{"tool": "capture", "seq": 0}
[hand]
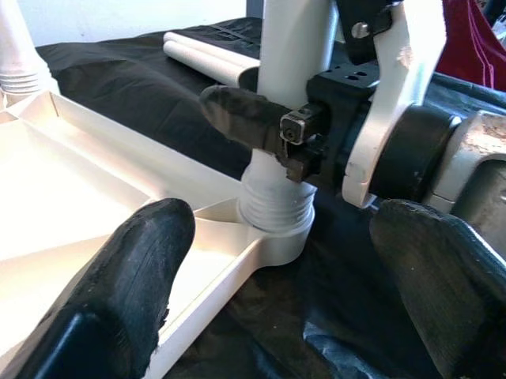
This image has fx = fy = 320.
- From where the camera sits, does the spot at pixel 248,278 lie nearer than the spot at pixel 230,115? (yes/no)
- No
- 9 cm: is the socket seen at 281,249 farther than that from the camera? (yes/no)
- Yes
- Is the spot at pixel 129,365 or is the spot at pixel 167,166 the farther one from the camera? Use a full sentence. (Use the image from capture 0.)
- In terms of distance to the camera, between the spot at pixel 129,365 and the spot at pixel 167,166 the larger belongs to the spot at pixel 167,166.
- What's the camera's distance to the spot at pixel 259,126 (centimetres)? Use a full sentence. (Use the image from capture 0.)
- Along the camera's viewing axis, the spot at pixel 259,126 is 15.1 cm out.
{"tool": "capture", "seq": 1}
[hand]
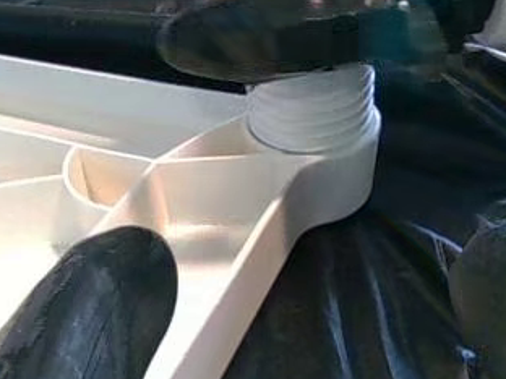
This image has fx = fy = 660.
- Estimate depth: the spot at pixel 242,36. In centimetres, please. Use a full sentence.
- The z-distance from the camera to the spot at pixel 242,36 is 19.1 cm.
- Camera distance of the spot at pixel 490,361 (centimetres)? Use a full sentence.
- The spot at pixel 490,361 is at a depth of 9.3 cm.
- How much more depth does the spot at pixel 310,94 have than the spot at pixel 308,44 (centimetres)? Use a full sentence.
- The difference in camera distance, the spot at pixel 310,94 minus the spot at pixel 308,44, is 4.1 cm.
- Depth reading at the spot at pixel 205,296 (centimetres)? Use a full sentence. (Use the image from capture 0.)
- In camera coordinates, the spot at pixel 205,296 has a depth of 16.4 cm.
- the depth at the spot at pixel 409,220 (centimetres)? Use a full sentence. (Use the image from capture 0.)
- From the lens, the spot at pixel 409,220 is about 8.2 cm away.
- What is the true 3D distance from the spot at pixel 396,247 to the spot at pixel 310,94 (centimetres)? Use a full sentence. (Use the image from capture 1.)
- The segment joining the spot at pixel 396,247 and the spot at pixel 310,94 has a length of 6.4 cm.
